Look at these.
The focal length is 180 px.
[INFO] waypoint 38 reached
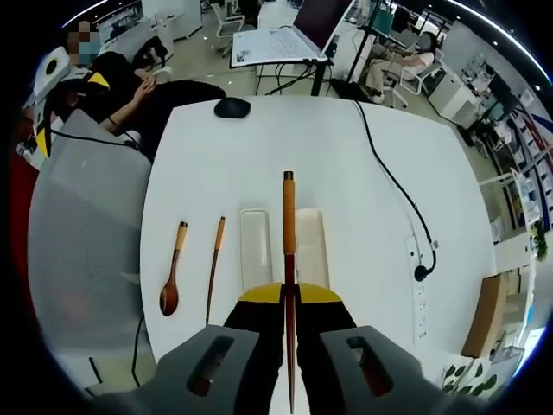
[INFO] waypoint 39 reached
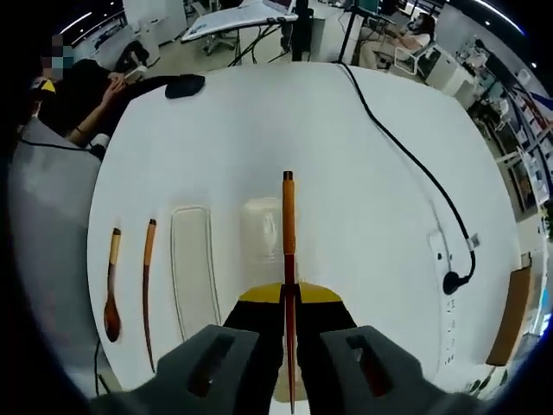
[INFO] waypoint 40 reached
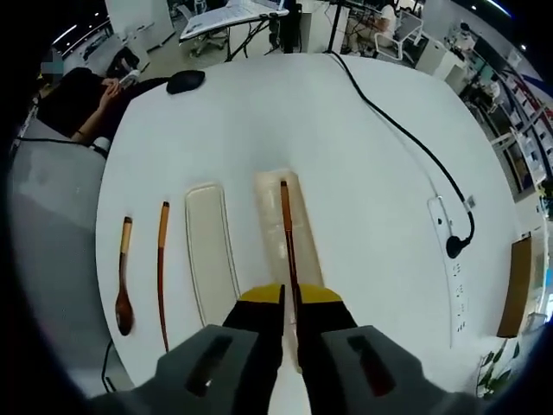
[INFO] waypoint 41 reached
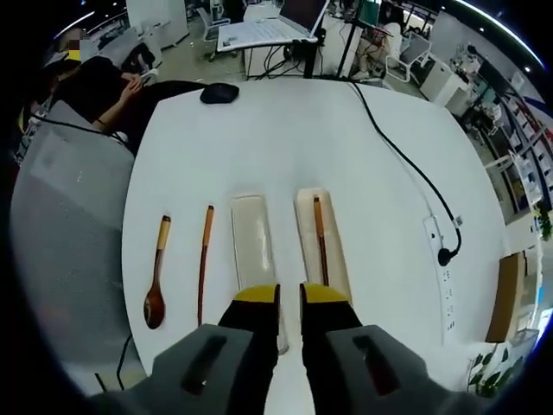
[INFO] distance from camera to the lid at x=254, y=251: 9.7 inches
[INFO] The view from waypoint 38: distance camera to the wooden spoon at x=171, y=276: 10.5 inches
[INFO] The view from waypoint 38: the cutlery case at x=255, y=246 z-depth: 12.3 inches
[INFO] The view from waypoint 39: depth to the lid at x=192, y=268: 7.1 inches
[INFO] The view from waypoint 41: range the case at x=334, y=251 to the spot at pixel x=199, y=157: 10.9 inches
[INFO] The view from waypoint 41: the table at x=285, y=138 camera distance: 13.0 inches
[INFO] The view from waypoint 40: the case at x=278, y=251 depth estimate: 7.6 inches
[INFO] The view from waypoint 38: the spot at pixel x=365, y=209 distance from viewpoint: 14.2 inches
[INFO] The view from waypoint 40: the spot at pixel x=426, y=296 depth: 7.0 inches
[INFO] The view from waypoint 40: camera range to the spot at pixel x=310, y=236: 7.9 inches
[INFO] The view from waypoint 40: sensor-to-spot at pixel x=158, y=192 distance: 8.7 inches
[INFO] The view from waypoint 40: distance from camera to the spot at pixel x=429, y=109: 12.6 inches
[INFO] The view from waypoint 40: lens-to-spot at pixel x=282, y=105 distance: 11.0 inches
